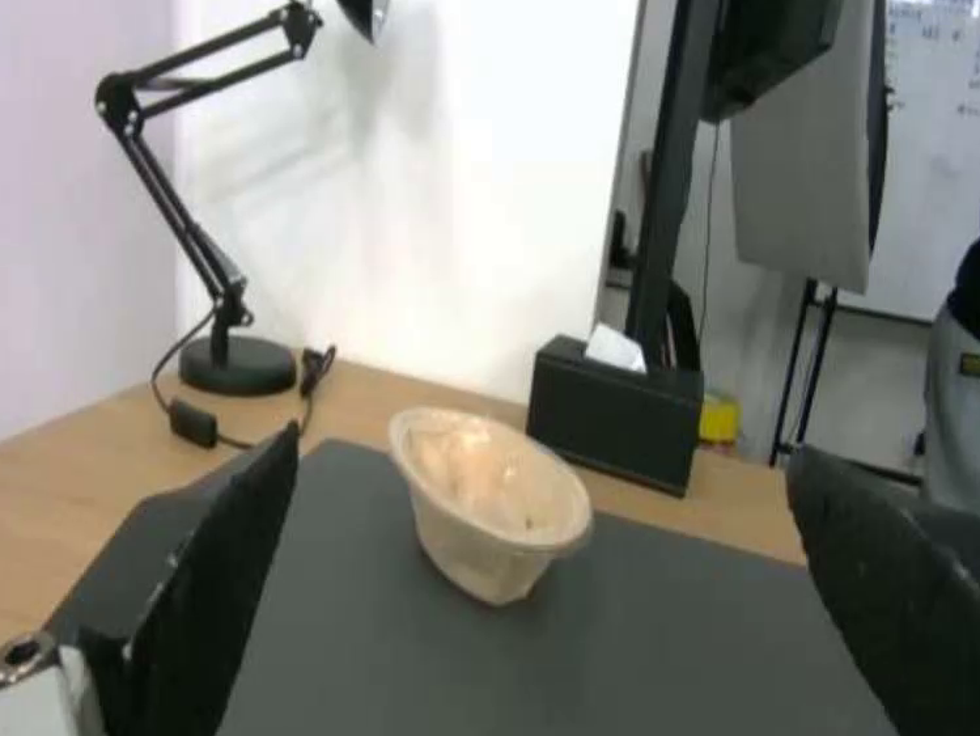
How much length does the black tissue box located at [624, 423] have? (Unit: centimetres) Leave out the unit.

19.4

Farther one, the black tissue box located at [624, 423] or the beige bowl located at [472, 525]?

black tissue box

